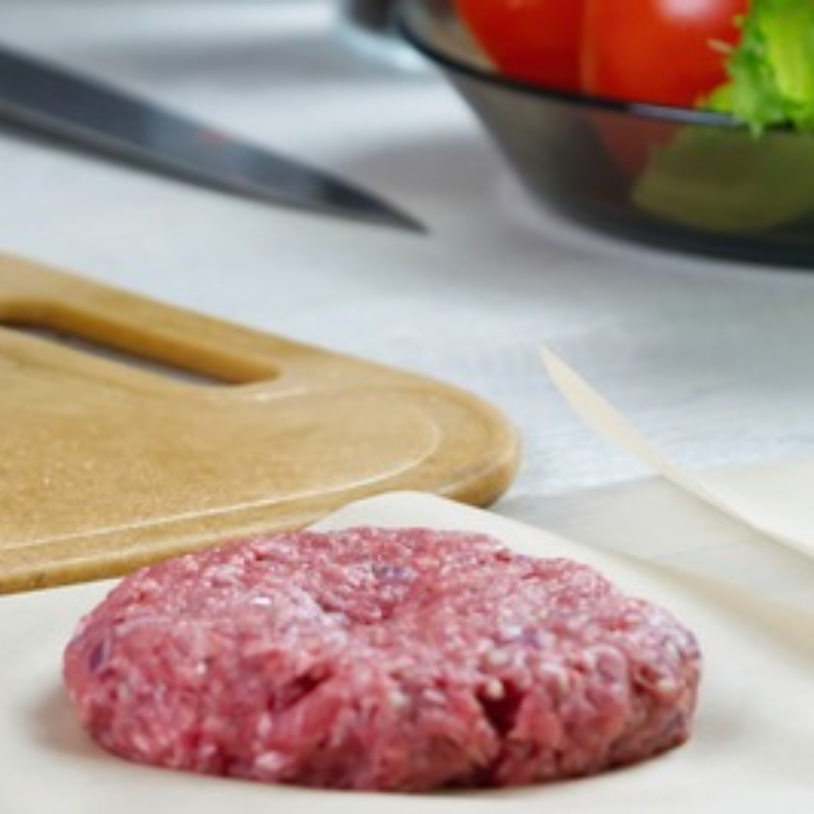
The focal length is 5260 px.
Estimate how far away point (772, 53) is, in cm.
109.6
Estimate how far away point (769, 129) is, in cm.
110.2
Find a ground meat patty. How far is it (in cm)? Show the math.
Pixel: (382, 663)
Edges: (65, 656), (699, 669)
Size in the image = sqrt((699 - 65)^2 + (669 - 656)^2) = 634 px
Real size: about 10.7 cm
Depth = focal length * real size / size in the image = 5260 * 10.7 / 634 = 88.8 cm
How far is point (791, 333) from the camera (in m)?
1.11
